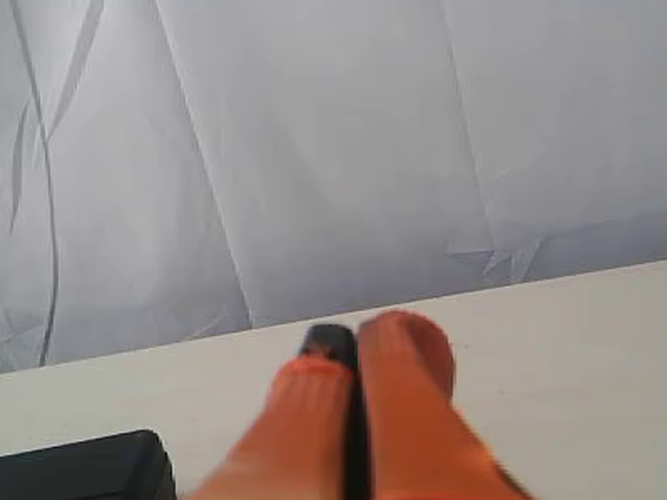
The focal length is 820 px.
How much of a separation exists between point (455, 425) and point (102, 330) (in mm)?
791

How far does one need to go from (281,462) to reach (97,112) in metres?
0.718

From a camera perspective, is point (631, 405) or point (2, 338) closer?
point (631, 405)

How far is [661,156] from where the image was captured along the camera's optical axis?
695mm

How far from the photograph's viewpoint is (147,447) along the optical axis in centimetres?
51.2

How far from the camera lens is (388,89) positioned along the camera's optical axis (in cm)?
70.5

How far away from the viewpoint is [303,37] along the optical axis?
0.698m

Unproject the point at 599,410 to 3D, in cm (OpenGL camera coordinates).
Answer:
(16.4, -9.8, -52.0)

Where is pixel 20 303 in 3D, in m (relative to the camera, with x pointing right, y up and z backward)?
(-0.309, -0.051, -0.844)

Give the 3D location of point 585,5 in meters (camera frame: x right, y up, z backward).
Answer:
(0.208, 0.200, -0.657)

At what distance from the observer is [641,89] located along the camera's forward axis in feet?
2.220

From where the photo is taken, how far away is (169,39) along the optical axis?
2.345 ft

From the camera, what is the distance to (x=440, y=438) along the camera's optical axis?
0.086 meters

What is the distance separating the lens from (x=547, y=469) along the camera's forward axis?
1.590 ft

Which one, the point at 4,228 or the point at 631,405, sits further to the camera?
the point at 4,228

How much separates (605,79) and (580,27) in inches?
1.94

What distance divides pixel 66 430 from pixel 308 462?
0.618 meters

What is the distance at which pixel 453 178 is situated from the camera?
0.728 m

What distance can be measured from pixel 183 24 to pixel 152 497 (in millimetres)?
399

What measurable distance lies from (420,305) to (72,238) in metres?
0.343
